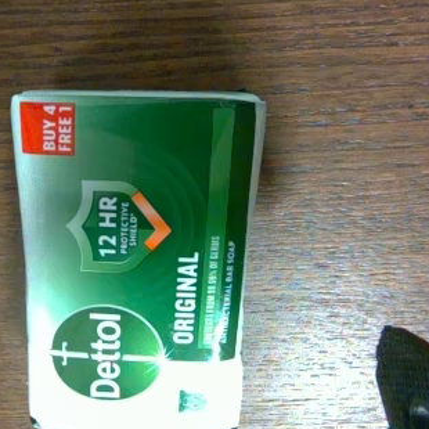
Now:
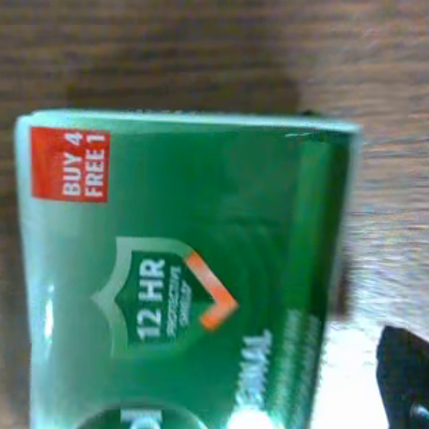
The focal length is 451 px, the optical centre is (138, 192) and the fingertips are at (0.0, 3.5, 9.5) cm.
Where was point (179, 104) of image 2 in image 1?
[141, 85]
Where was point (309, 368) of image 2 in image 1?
[232, 284]
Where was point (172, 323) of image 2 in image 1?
[124, 245]
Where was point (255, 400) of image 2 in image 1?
[190, 308]
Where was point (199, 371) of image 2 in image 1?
[146, 283]
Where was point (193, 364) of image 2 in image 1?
[141, 278]
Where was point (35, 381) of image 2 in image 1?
[30, 289]
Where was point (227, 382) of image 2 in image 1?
[168, 293]
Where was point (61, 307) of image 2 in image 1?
[44, 233]
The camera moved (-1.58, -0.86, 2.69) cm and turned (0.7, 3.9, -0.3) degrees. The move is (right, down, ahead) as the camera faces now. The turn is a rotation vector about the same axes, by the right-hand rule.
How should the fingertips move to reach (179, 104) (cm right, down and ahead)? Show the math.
Match in image 1: (141, 85)
Lens distortion: small
Without the rotation = (141, 85) rotated by (-0.7, -3.9, 0.3) degrees = (111, 91)
Parallax in x = 111 − 179 = -68 px
Pixels from centre = 111 − 138 = -27 px
Depth = (focal length × move right − pixels from centre × move ahead) / parallax = (451 × (-1.58) − (-27) × 2.69) / (-68) = (-712.58 − (-72.63)) / (-68) = -639.95 / (-68) = 9.4 cm
Right of the camera = (x − centre x) × depth / focal length = (179 − 138) × 9.4 / 451 = 0.9 cm
Down from the camera = (y − centre y) × depth / focal length = (104 − 192) × 9.4 / 451 = -1.8 cm
Offset = (right, down, depth) − fingertips = (0.9, -1.8, 9.4) − (0.0, 3.5, 9.5) = (0.9, -5.3, -0.1) cm
Between the fingers? no
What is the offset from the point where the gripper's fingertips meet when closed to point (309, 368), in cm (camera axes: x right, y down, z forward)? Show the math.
Match in image 1: (232, 284)
Lens distortion: small
Without the rotation = (232, 284) rotated by (-0.7, -3.9, 0.3) degrees = (200, 289)
Parallax in x = 200 − 309 = -109 px
Pixels from centre = 200 − 138 = 62 px
Depth = (focal length × move right − pixels from centre × move ahead) / parallax = (451 × (-1.58) − 62 × 2.69) / (-109) = (-712.58 − 166.78) / (-109) = -879.36 / (-109) = 8.1 cm
Right of the camera = (x − centre x) × depth / focal length = (309 − 138) × 8.1 / 451 = 3.1 cm
Down from the camera = (y − centre y) × depth / focal length = (368 − 192) × 8.1 / 451 = 3.2 cm
Offset = (right, down, depth) − fingertips = (3.1, 3.2, 8.1) − (0.0, 3.5, 9.5) = (3.1, -0.3, -1.4) cm
Between the fingers? maybe
